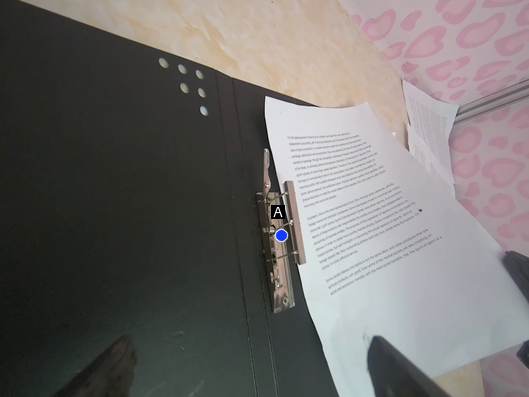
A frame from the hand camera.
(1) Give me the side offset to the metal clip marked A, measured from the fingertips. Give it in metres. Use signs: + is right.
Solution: 0.032
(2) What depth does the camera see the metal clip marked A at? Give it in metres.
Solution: 0.220
